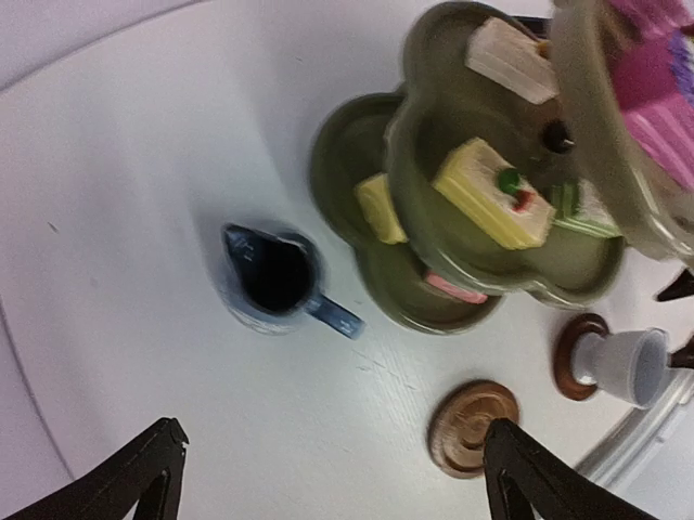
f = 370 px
### To grab the bare coaster near x=472, y=426, should the gripper move toward the right or left side of the image?
Right

### Moving the bare coaster near x=472, y=426 away from the photo's centre by pushing: which side is the pusher on, right or left?
Left

